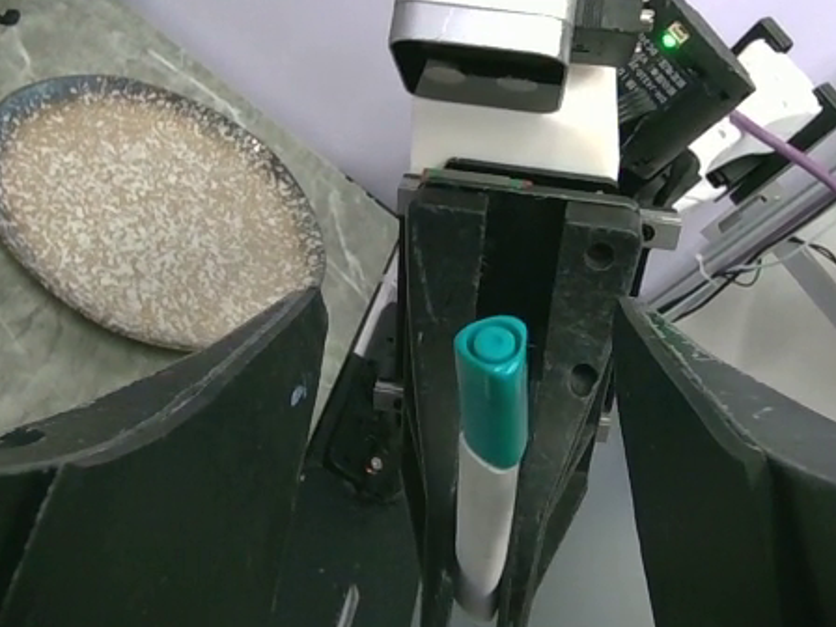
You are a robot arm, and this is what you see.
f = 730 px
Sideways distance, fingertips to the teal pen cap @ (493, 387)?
0.6 cm right
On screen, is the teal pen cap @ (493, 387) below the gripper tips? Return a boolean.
True
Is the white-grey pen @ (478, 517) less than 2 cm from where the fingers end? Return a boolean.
False
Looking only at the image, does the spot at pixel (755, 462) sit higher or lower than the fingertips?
Lower
